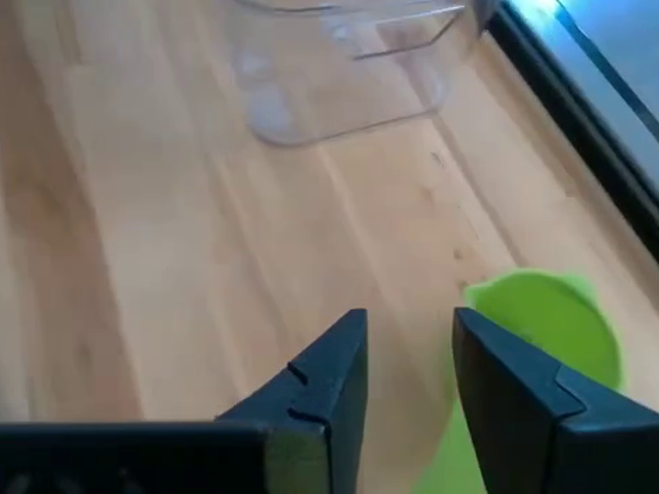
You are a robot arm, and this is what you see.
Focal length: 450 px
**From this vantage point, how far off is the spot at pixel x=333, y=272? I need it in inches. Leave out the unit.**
10.3

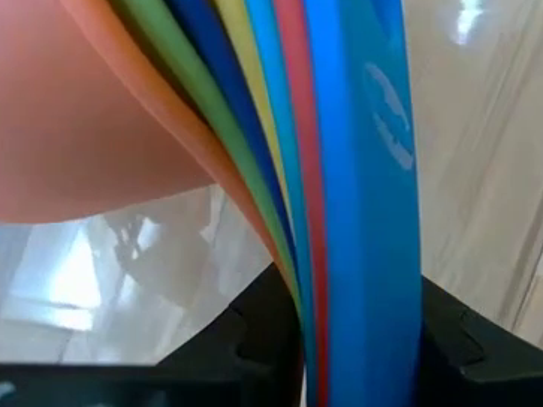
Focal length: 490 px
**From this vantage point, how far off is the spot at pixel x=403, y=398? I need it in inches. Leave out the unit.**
2.6

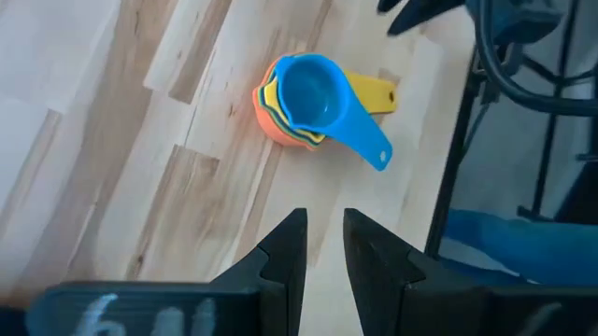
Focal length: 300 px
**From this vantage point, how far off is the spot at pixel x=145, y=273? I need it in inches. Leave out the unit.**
10.6

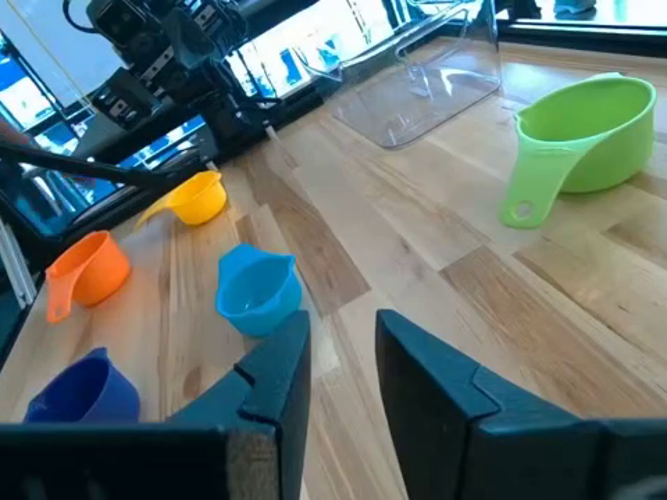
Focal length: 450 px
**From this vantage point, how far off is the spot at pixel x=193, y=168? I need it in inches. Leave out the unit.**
27.6

